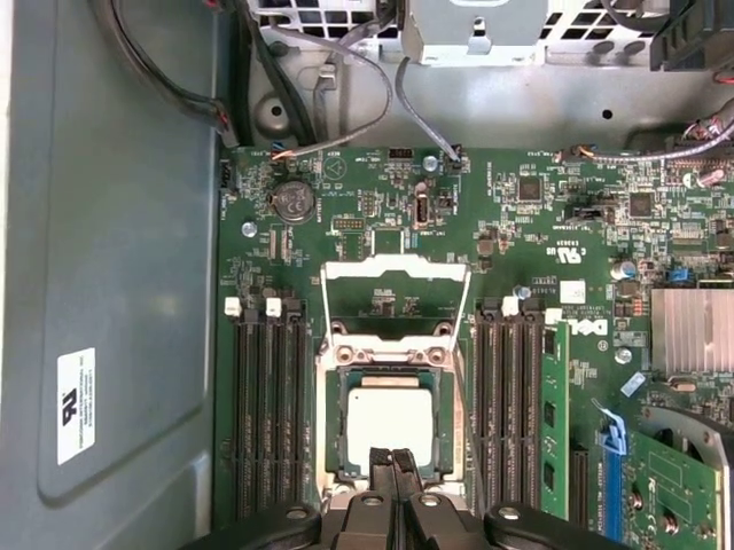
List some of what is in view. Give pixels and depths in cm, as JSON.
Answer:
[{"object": "cpu cover", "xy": [396, 264], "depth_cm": 18.0}]

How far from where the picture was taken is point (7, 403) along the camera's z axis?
0.343ft

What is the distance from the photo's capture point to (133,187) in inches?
6.29

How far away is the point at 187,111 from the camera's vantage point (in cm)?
17.8

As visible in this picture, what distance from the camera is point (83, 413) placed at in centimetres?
13.3

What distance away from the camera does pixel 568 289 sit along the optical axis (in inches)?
9.25

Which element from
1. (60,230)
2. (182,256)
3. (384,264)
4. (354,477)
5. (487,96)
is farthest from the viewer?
(487,96)

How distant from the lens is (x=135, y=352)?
163mm

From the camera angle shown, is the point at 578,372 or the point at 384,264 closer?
the point at 384,264

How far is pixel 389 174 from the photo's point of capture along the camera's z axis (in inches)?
9.40

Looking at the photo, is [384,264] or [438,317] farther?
[438,317]

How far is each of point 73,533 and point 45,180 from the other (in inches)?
3.92

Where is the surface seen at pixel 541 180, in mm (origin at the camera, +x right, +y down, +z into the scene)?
(92, -52, 237)

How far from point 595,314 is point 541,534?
16.9cm

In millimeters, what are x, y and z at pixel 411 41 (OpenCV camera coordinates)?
(16, -89, 169)

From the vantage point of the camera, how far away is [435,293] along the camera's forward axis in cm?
23.6

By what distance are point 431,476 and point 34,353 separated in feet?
0.596

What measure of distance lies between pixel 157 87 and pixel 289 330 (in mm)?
126
